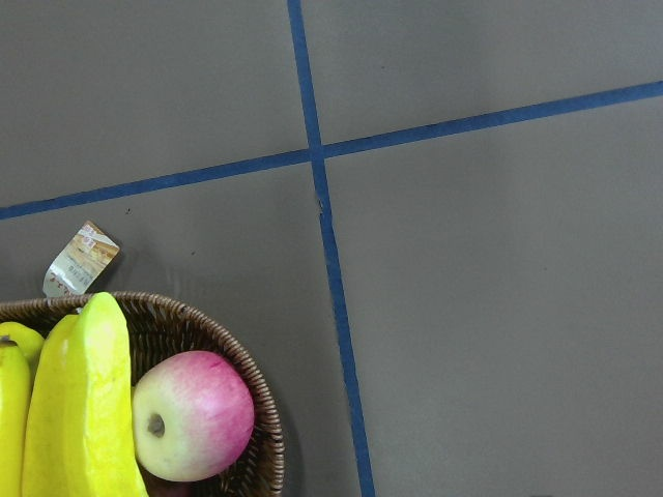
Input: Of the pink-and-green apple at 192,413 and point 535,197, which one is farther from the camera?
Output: point 535,197
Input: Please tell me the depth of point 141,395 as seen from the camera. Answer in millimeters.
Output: 300
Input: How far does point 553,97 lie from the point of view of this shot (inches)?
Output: 13.4
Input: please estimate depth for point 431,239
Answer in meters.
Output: 0.352
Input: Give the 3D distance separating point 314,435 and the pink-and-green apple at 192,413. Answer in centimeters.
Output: 11.2
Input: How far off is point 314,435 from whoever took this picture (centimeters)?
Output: 36.4
